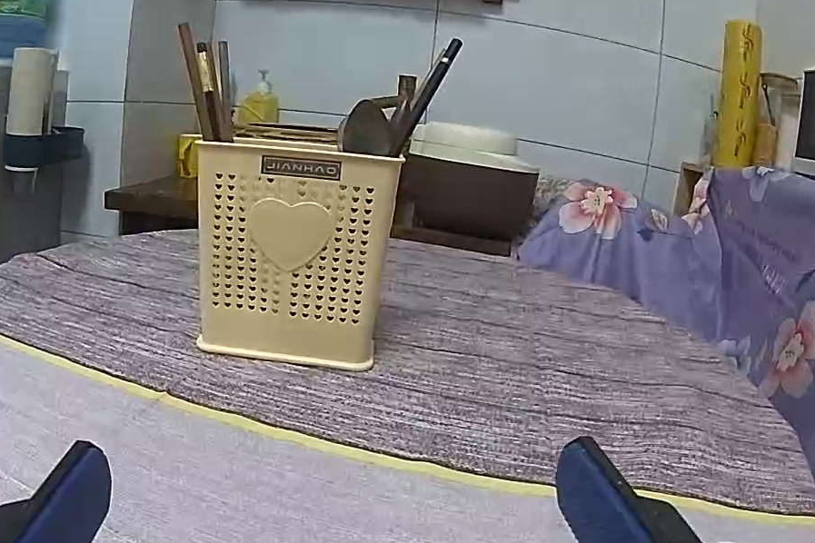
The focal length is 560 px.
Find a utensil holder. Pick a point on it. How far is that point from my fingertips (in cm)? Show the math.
Where the fingertips would meet: at (337, 438), depth ≈ 12.9 cm
Utensil holder: at (293, 221), depth ≈ 37.4 cm
Ahead = object depth - fingertip depth = 37.4 - 12.9 = 24.5 cm
Right of the fingertips ≈ -2.7 cm
Down from the fingertips ≈ -7.9 cm
Straight-line distance = √(ahead² + right² + down²) = √(24.5² + (-2.7)² + (-7.9)²) = 25.9 cm
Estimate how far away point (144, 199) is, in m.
1.050
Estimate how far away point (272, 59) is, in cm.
138.1
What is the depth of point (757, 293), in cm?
79.3
